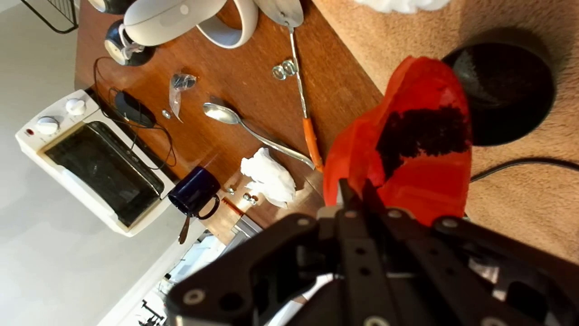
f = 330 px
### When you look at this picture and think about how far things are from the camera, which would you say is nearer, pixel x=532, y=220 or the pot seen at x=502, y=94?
The pot seen at x=502, y=94.

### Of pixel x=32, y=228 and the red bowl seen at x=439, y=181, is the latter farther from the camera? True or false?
False

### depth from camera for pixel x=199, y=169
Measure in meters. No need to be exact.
The depth is 0.81 m.

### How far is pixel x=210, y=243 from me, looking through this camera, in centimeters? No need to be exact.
That's 262 cm.

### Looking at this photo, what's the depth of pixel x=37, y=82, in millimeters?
About 1645 mm.

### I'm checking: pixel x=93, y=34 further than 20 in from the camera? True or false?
True

